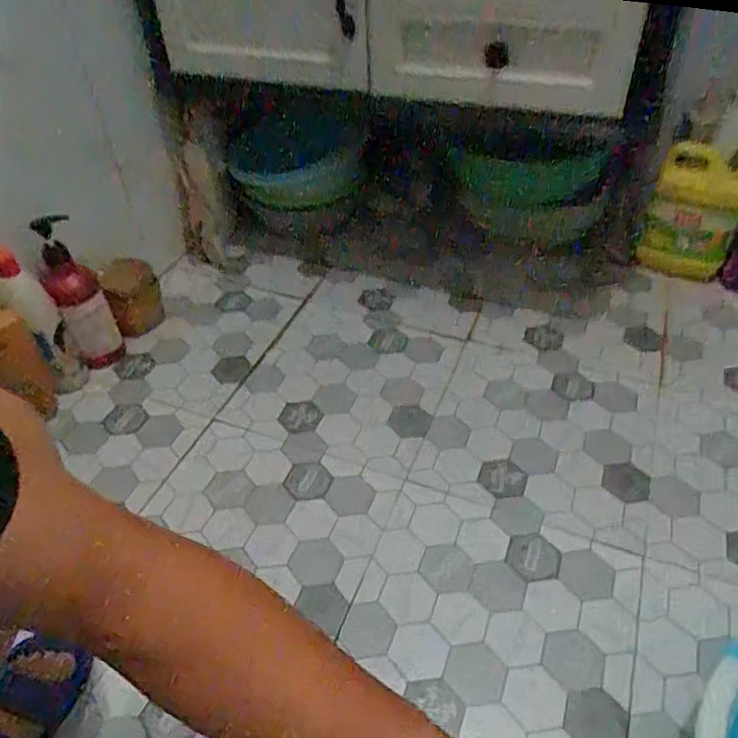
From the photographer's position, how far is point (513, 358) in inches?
38.33

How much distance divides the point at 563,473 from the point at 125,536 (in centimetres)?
61.1

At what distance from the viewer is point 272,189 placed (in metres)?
1.028

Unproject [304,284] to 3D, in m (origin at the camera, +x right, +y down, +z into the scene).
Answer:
(-0.115, -0.151, 1.061)

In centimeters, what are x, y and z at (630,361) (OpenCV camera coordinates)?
(41.9, -1.2, 95.3)

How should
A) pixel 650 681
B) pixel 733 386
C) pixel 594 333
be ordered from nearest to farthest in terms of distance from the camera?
1. pixel 650 681
2. pixel 733 386
3. pixel 594 333

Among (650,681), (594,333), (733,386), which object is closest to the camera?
(650,681)

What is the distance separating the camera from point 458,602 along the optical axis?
67.3cm

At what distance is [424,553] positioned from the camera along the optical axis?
2.355 ft

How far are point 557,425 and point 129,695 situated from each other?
617mm

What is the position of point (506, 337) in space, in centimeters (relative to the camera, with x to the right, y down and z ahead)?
(23.0, -5.3, 99.7)

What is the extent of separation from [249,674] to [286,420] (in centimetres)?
56.1

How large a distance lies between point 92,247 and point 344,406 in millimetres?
498

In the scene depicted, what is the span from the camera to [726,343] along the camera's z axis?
0.968 metres

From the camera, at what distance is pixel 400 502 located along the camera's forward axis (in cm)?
77.4

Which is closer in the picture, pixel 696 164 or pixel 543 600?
pixel 543 600

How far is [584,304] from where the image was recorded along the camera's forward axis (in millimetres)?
1061

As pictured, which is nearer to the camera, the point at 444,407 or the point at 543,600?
the point at 543,600

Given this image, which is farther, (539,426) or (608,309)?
(608,309)

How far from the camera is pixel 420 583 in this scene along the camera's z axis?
0.691 m

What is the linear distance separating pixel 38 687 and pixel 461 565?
18.02 inches

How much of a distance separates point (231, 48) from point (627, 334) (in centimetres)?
77.8

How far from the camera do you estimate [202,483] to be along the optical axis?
806 millimetres
